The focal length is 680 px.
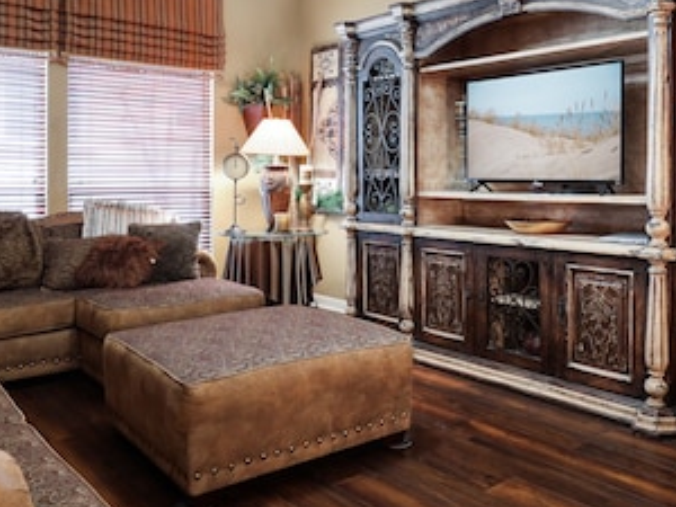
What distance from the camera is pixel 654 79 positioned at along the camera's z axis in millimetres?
2810

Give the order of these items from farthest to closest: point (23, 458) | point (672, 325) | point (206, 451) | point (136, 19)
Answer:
point (136, 19) → point (672, 325) → point (206, 451) → point (23, 458)

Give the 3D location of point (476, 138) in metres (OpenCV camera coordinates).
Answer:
(0.86, -0.71, 4.08)

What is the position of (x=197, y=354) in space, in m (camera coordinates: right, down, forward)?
(-0.50, 0.36, 2.63)

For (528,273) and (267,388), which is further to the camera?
(528,273)

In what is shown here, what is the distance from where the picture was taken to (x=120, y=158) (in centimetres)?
514

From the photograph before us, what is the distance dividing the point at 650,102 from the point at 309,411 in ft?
6.36

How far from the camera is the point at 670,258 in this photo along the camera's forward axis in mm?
2779

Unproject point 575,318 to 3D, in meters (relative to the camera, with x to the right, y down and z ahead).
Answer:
(1.16, 0.31, 3.22)

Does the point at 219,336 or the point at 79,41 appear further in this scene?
the point at 79,41

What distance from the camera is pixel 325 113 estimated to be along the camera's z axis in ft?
18.2

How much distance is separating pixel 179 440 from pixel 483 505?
1043 millimetres

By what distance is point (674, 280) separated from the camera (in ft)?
9.25

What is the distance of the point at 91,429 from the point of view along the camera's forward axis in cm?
324

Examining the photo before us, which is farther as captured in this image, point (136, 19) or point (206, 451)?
point (136, 19)

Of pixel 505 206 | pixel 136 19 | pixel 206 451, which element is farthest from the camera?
pixel 136 19

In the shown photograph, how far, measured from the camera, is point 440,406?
335 cm

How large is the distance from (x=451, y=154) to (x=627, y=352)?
179cm

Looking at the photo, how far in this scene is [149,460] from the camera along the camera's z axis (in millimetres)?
2747

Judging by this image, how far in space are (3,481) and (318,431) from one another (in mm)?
1452

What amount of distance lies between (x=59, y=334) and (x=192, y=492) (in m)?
1.87

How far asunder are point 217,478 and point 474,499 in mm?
876

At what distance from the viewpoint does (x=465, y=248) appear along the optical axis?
149 inches
